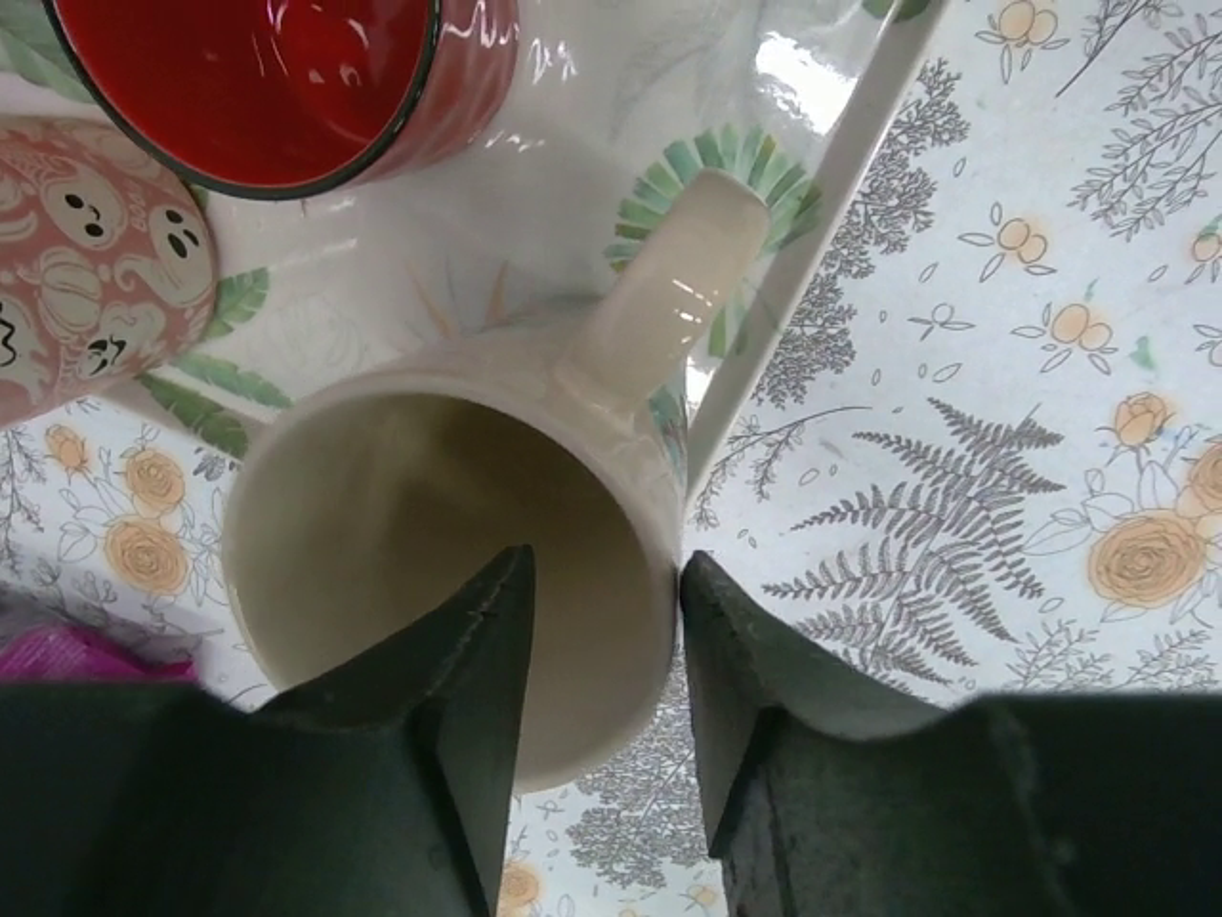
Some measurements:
Input: To set a cup at the far right of the pair in the image, next to which object should it go, the mug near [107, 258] or the handle?
Output: the handle
Input: In the camera's image, would moving the handle straight to the left head it toward the mug?
Output: yes
Input: To make the mug as far from the camera as the handle, which way would the mug need to move, toward the camera or away from the camera?
Output: toward the camera
